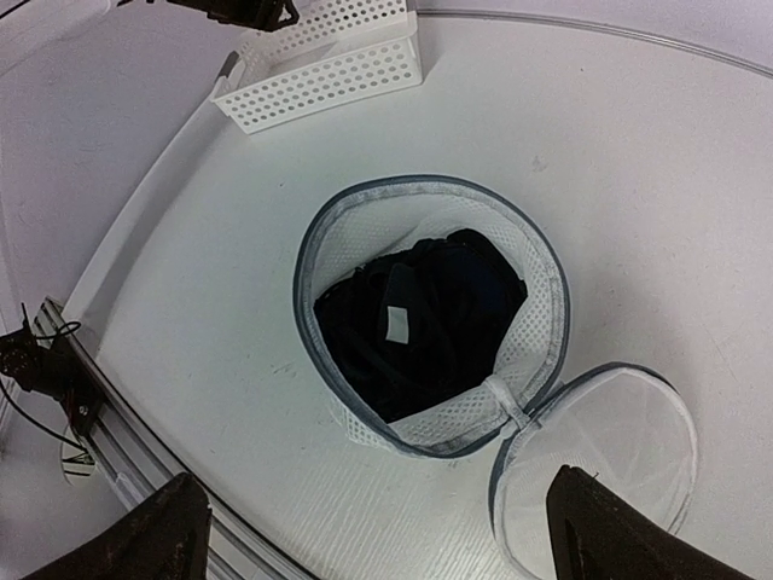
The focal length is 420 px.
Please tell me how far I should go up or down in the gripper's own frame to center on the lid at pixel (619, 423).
down by 7.8 centimetres
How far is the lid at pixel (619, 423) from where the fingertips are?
19.0 centimetres
